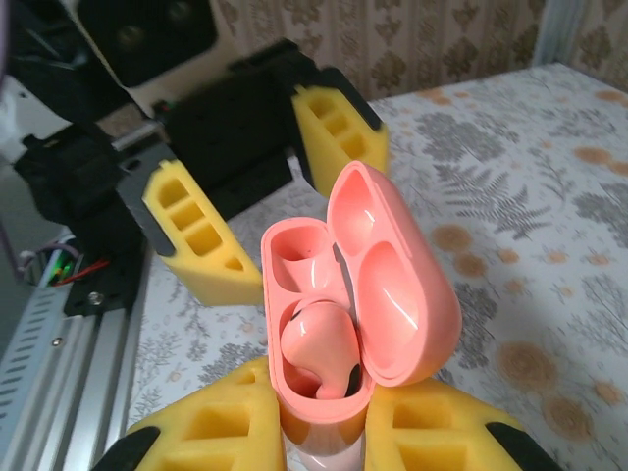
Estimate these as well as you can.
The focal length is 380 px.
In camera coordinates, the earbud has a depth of 7 cm.
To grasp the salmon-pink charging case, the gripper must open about 4 cm.
